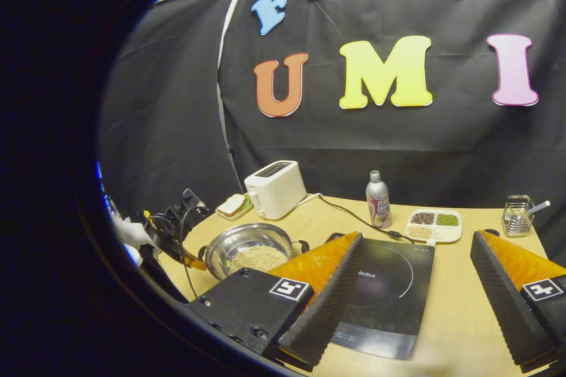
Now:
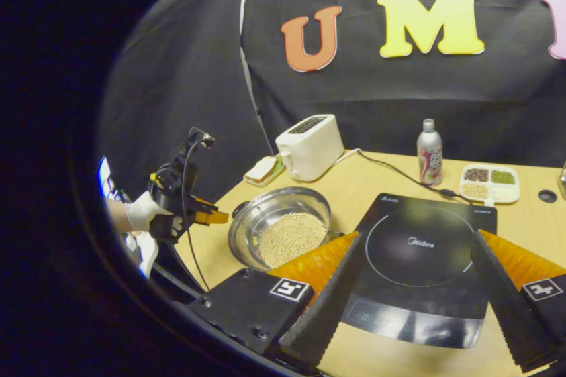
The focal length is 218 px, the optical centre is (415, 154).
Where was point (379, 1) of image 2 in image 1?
[341, 50]
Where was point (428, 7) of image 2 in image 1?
[383, 59]
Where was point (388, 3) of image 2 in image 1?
[349, 53]
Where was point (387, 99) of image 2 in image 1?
[344, 148]
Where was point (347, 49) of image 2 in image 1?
[311, 97]
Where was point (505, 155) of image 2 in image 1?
[453, 198]
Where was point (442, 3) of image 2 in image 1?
[396, 54]
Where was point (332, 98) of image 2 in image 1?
[297, 144]
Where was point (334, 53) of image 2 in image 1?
[299, 101]
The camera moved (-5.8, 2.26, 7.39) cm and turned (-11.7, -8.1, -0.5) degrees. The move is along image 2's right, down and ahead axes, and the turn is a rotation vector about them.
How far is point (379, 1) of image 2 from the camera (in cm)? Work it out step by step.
Match in image 1: (341, 50)
Lens distortion: too large to triangulate
Estimated depth ≈ 57.1 cm
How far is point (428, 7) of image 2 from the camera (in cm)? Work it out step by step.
Match in image 1: (383, 59)
Lens distortion: too large to triangulate
Estimated depth ≈ 55.4 cm
